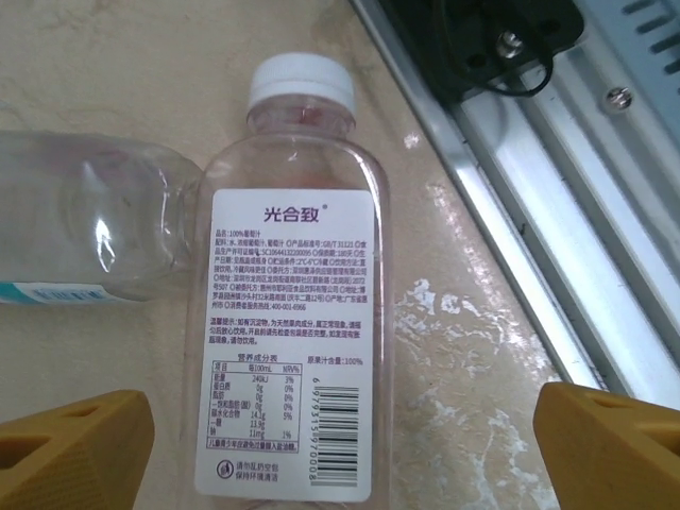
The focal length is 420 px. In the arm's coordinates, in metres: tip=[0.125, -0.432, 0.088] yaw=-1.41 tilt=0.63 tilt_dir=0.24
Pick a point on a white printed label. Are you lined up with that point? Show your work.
White printed label: pixel (287, 417)
Where the gripper would land if it went straight down: (345, 384)
Gap right in the image ≈ -0.017 m
Gap up in the image ≈ -0.009 m
Image right, in the arm's axes = (cos(yaw), sin(yaw)) = (cos(-1.41), sin(-1.41)) = (0.160, -0.987)
Image up, in the arm's axes = (-sin(yaw), cos(yaw)) = (0.987, 0.160)
Move = gap right × image right + gap up × image up = -0.017 × (0.160, -0.987) + (-0.009) × (0.987, 0.160) = (-0.012, 0.015) m
New position = tip + move = (0.125, -0.432) + (-0.012, 0.015) = (0.113, -0.417) m
Length of the move = √((-0.012)² + 0.015²) = 0.019 m
Lined up (within 0.02 m)? 0.019 < 0.02, so yes
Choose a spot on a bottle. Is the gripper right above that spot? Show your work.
Bottle: pixel (98, 207)
Where the gripper would land if it went straight down: (345, 384)
Gap right in the image ≈ -0.075 m
Gap up in the image ≈ 0.053 m
Image right, in the arm's axes = (cos(yaw), sin(yaw)) = (cos(-1.41), sin(-1.41)) = (0.160, -0.987)
Image up, in the arm's axes = (-sin(yaw), cos(yaw)) = (0.987, 0.160)
Move = gap right × image right + gap up × image up = -0.075 × (0.160, -0.987) + 0.053 × (0.987, 0.160) = (0.040, 0.083) m
New position = tip + move = (0.125, -0.432) + (0.040, 0.083) = (0.165, -0.349) m
Length of the move = √(0.040² + 0.083²) = 0.092 m
Lined up (within 0.02 m)? 0.092 ≥ 0.02, so no
